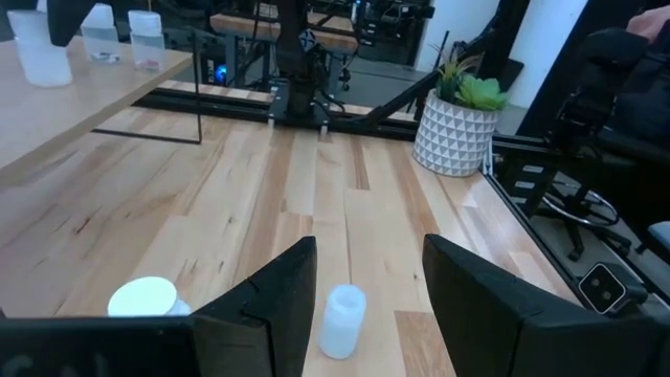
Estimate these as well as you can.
Ignoring left-right and up-down, how far ahead of the fingers along the tool axis is the small pale translucent bottle @ column 148, row 40? 0.323 metres ahead.
The gripper needs to line up with the small pale translucent bottle @ column 148, row 40; what side-to-side move does that take? Roughly 0.229 metres to the left.
If I want the jaws centered on the small pale translucent bottle @ column 148, row 40 vertically in the wrist view, how far up or down do I go? A correction of 0.088 metres up.
